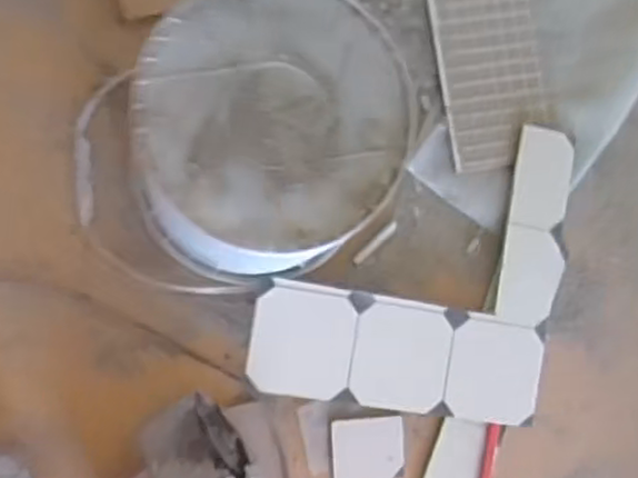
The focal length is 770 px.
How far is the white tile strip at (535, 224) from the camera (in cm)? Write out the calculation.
Edges: (552, 130), (523, 327)
Physical size ≈ 27.6 cm
Size in pixels = √((552 − 523)² + (327 − 130)²) = 199 px
Distance = focal length × physical size / size in pixels = 770 × 27.6 / 199 = 106.8 cm
